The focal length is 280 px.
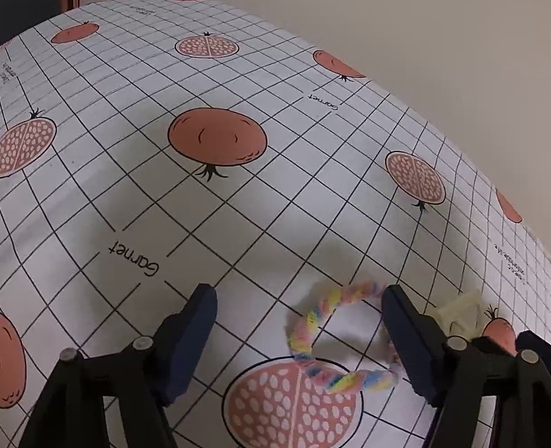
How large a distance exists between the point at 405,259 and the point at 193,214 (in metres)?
0.136

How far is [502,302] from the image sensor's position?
179 mm

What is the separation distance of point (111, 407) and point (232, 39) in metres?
0.314

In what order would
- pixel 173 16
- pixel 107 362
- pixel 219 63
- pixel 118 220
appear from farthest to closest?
pixel 173 16 > pixel 219 63 > pixel 118 220 > pixel 107 362

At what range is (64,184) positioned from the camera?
0.126 metres

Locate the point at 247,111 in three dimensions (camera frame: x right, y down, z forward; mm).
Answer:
(-22, -83, 191)

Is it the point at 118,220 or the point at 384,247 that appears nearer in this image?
the point at 118,220

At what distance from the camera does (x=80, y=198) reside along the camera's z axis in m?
0.127

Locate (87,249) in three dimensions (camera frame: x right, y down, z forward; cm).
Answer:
(-9.6, 1.4, 11.7)

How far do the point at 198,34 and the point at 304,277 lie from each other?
260 mm

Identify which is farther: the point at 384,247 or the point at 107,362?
the point at 384,247

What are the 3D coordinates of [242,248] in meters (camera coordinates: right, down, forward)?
(-0.017, 0.013, 0.142)

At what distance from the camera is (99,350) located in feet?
0.320

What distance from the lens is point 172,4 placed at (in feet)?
0.850

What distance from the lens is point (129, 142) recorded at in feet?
0.496

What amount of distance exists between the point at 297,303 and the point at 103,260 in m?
0.101

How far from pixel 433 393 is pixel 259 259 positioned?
0.337 ft

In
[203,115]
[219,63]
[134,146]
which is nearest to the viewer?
[134,146]

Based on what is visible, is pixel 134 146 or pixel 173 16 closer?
pixel 134 146

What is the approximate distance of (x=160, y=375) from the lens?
0.066 metres

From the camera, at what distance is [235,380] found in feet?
0.360

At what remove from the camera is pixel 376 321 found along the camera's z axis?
141mm

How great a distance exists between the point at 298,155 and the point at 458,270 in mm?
152
